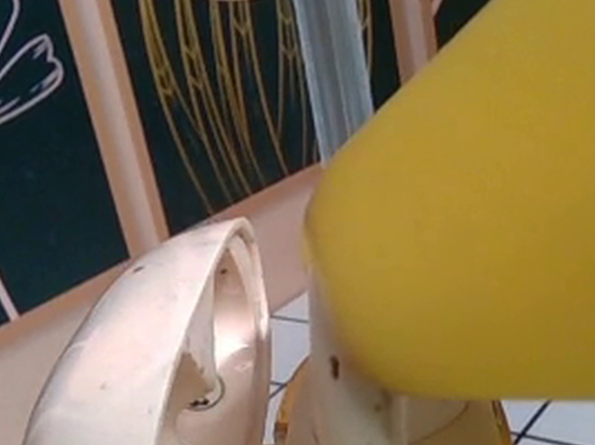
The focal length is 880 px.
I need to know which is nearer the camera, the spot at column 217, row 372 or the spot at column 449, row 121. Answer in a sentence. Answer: The spot at column 449, row 121 is nearer.
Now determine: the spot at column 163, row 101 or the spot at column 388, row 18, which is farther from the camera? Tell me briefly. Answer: Looks like the spot at column 388, row 18.
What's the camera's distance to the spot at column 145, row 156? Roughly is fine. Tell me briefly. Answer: 70 centimetres, roughly.
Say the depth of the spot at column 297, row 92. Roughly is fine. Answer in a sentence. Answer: It's 84 centimetres away.
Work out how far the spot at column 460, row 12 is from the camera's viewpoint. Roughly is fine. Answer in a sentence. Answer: The spot at column 460, row 12 sits about 77 centimetres away.
